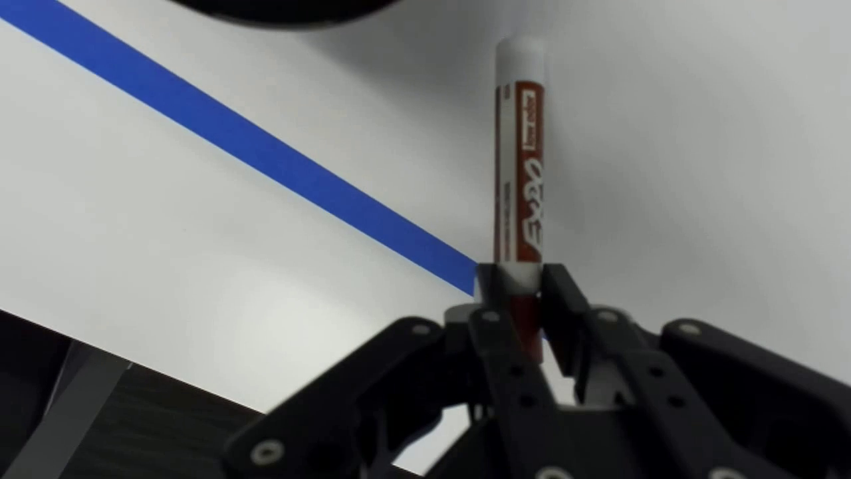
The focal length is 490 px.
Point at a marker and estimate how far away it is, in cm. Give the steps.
Location: (521, 50)
Opposite edges: (495, 198), (542, 199)
Size in pixels = √((542 - 495)² + (199 - 198)²) = 47 px
Actual size ≈ 1.6 cm
Depth = focal length · actual size / size in pixels = 490 · 1.6 / 47 = 16.7 cm
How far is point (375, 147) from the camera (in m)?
0.226
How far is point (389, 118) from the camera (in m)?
0.216
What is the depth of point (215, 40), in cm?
19.9
